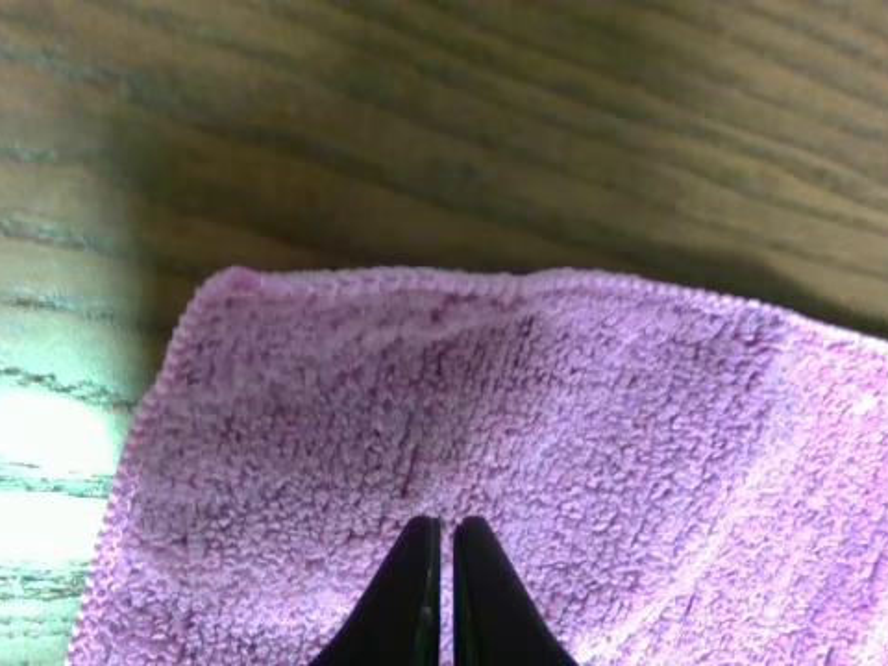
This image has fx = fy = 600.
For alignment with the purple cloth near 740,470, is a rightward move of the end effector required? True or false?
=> True
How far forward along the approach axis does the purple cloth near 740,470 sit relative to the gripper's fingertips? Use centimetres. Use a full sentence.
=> The remaining forward travel before the fingers are even with the purple cloth near 740,470 is 3.3 centimetres.
